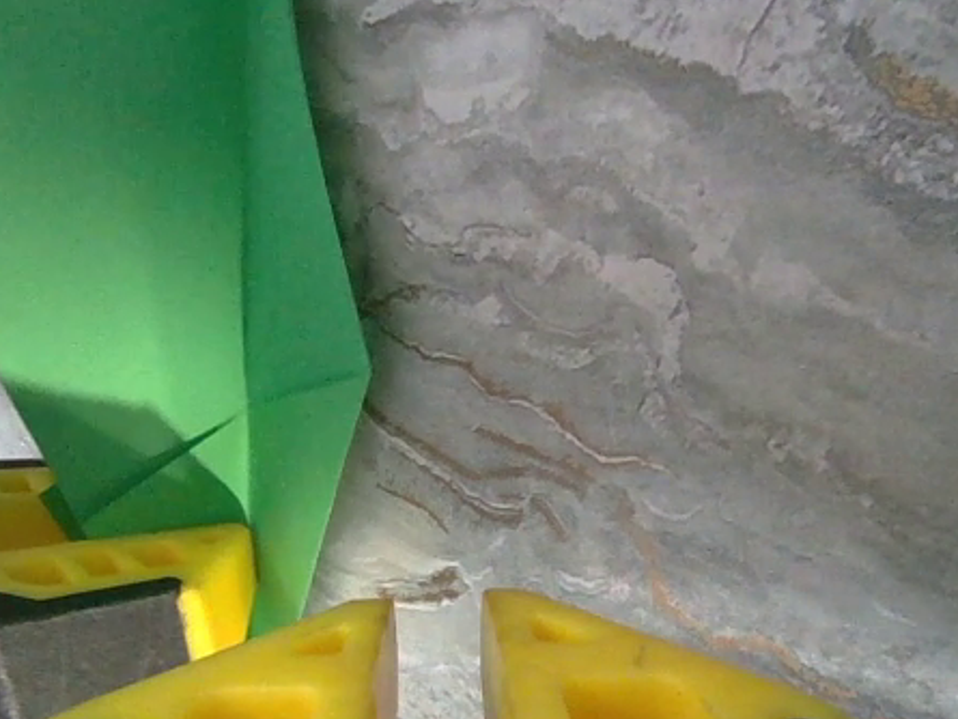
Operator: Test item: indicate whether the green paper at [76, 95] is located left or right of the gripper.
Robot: left
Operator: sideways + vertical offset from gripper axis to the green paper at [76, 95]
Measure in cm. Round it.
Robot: 6 cm left, 4 cm up
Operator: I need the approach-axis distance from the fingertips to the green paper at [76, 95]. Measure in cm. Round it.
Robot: 8 cm
